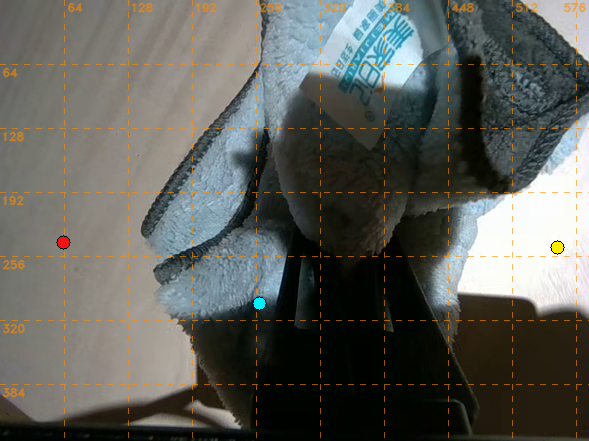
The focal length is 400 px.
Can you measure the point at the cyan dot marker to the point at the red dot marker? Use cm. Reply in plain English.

distance from the point at the cyan dot marker to the point at the red dot marker is roughly 10.6 centimeters

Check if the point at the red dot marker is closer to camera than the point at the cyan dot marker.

no

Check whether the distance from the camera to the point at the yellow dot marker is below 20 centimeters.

yes

